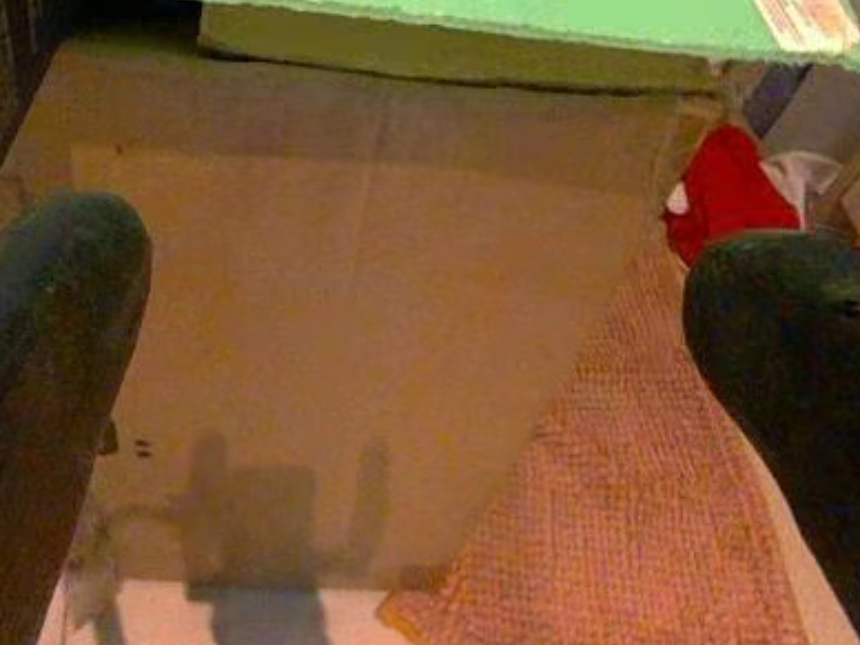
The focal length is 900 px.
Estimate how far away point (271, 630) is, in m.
0.62
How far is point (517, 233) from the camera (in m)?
0.31
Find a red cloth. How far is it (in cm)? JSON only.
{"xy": [732, 193], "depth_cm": 87.6}
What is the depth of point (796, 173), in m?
0.88
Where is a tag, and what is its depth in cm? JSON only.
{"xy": [805, 14], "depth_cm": 21.9}
